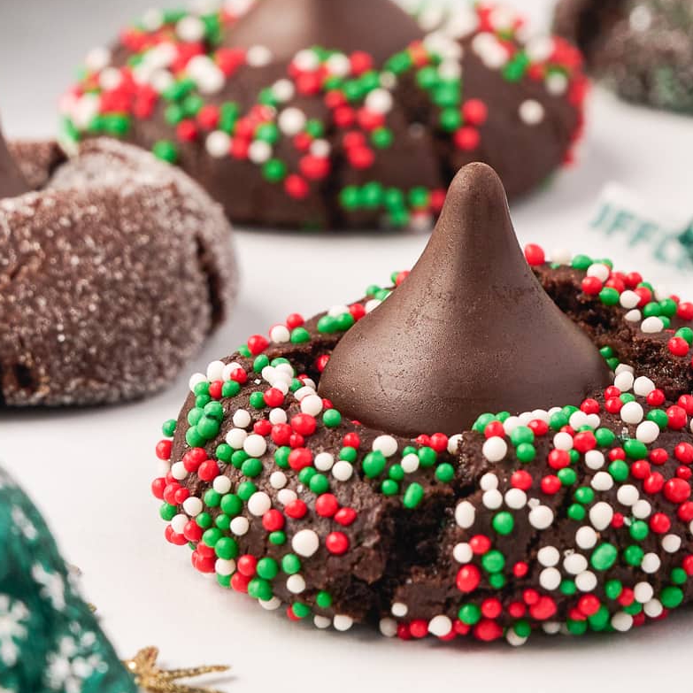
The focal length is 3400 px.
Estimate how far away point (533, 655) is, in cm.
26.3
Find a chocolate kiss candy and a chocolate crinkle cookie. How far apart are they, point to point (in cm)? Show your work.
Chocolate kiss candy: pixel (463, 328), depth ≈ 26.9 cm
Chocolate crinkle cookie: pixel (483, 449), depth ≈ 26.3 cm
Gap in the image plane ≈ 0.9 cm
Depth gap = 26.9 − 26.3 = 0.6 cm
Total distance = √(gap in the image plane² + depth gap²) = √(0.9² + 0.6²) = 1.1 cm
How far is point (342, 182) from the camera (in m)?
0.335
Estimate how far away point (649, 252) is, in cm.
33.0
